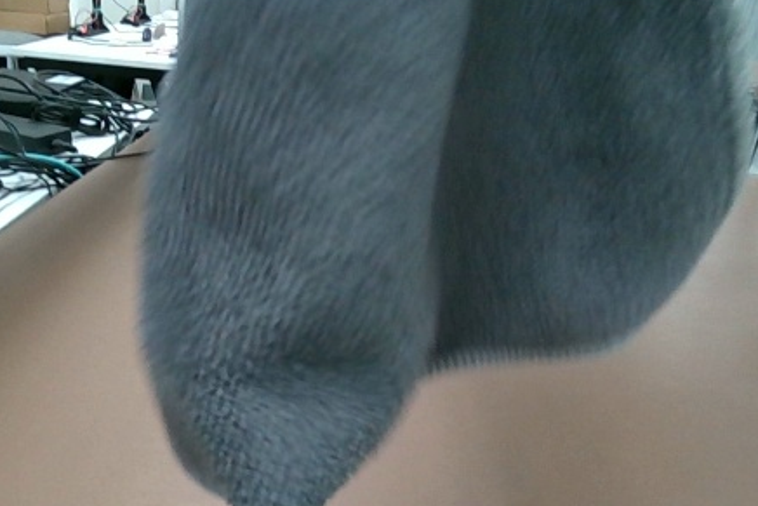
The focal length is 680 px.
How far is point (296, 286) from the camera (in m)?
0.12
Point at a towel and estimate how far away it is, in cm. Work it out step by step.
Location: (452, 126)
Opposite edges: (148, 199), (732, 199)
Apparent size = 732 − 148 = 584 px
Physical size ≈ 11.1 cm
Depth = focal length × physical size / apparent size = 680 × 11.1 / 584 = 12.9 cm
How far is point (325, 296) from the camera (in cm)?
12.3
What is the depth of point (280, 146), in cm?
11.3
